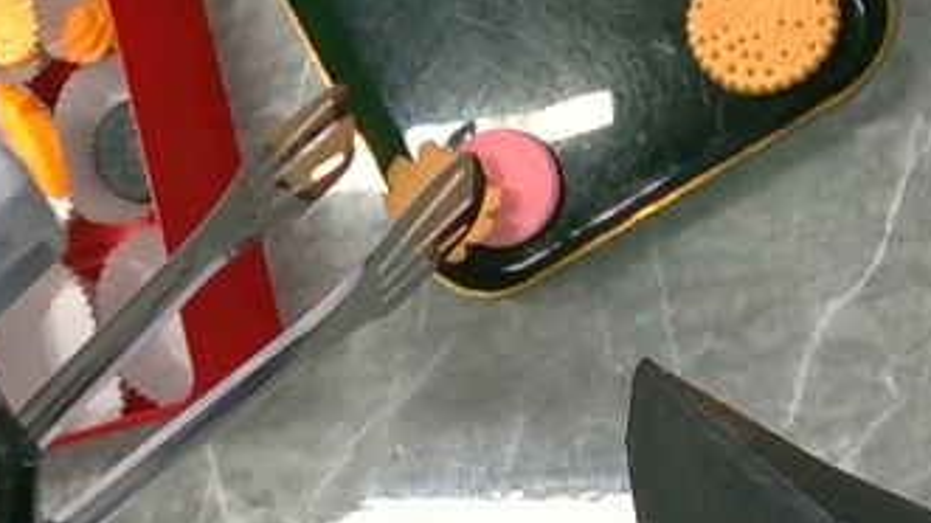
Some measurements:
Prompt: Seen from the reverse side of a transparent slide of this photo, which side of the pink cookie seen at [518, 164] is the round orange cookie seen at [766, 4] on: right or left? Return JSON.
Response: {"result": "left"}

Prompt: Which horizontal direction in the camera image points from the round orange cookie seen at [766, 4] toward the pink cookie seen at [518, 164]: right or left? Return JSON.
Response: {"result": "left"}

